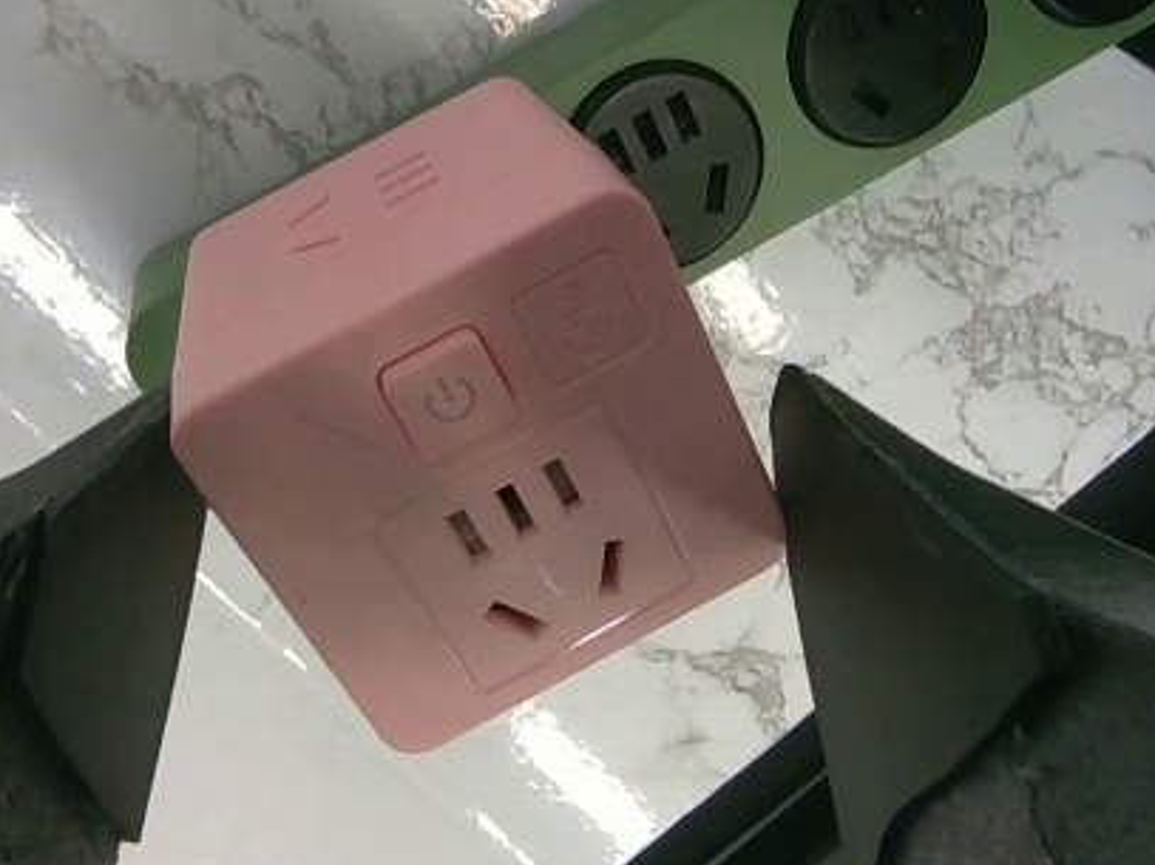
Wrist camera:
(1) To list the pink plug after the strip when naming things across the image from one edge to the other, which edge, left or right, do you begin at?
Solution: Right
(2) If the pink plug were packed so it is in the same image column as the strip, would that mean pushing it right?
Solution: Yes
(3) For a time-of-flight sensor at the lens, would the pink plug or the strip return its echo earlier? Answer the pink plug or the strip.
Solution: The pink plug
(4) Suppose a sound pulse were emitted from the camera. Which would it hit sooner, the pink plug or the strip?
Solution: The pink plug
